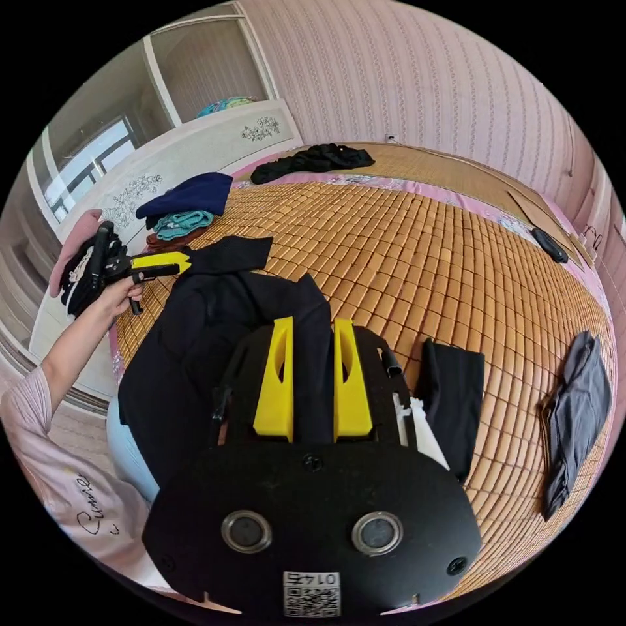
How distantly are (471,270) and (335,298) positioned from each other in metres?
0.293

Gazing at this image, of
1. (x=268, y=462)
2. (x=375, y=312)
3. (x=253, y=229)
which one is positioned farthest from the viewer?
(x=253, y=229)

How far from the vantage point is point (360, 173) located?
2.096ft

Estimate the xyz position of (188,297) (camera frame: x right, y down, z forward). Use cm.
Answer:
(-27.0, -4.3, 34.1)

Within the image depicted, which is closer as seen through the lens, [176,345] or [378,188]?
[176,345]

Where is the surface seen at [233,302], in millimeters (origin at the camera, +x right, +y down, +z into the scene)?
(-145, -28, 317)

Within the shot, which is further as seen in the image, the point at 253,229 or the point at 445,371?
the point at 253,229

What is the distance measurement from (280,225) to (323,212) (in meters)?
0.127

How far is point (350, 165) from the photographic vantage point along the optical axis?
0.671m

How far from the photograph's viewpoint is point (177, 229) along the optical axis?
51.0 centimetres

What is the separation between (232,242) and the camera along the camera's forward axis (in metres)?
0.437

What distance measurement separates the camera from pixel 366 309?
28.9cm

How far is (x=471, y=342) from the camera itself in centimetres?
21.9

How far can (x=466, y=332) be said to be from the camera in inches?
9.01

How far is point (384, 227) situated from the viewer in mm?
389

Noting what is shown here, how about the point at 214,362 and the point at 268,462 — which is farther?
the point at 214,362

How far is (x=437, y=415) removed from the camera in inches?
6.99

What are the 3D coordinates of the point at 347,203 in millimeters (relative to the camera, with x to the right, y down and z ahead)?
(103, -342, 482)

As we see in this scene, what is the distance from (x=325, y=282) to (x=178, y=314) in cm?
30.8

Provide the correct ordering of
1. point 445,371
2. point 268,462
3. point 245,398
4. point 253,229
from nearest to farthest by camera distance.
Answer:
point 268,462 < point 245,398 < point 445,371 < point 253,229

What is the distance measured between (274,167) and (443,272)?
3.200 ft

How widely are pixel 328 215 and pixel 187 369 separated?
1.603 ft

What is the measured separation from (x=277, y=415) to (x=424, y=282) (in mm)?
330
